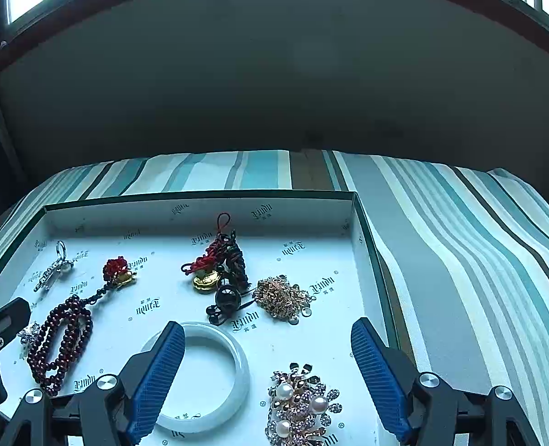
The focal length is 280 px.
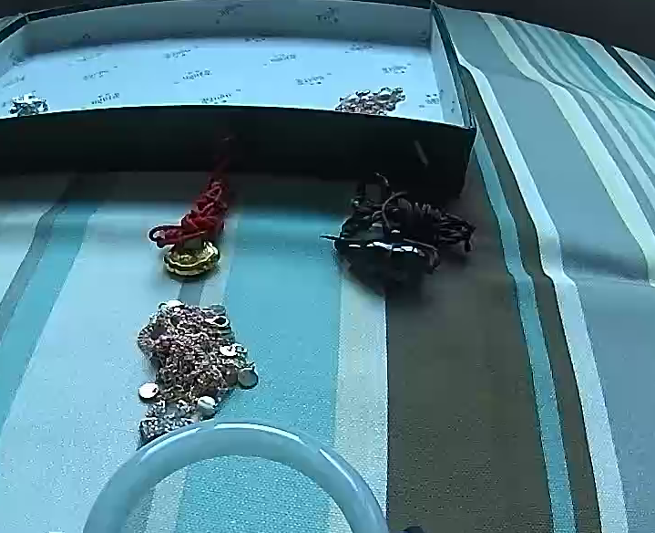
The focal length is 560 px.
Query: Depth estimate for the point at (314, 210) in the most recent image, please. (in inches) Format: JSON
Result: {"result_in": 9.4}
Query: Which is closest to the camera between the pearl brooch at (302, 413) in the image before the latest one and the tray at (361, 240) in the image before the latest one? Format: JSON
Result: {"result": "pearl brooch"}
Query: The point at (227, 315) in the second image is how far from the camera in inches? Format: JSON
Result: {"result_in": 7.6}
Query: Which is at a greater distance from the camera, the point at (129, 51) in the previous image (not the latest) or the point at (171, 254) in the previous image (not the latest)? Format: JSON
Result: {"result": "point at (129, 51) in the previous image (not the latest)"}
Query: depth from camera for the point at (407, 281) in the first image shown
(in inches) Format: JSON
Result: {"result_in": 7.6}
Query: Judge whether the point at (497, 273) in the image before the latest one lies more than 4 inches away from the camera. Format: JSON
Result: {"result": true}
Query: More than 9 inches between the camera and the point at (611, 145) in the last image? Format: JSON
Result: {"result": true}
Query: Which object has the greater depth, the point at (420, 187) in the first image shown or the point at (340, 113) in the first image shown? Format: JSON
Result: {"result": "point at (340, 113) in the first image shown"}
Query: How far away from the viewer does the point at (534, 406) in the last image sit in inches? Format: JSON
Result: {"result_in": 6.7}
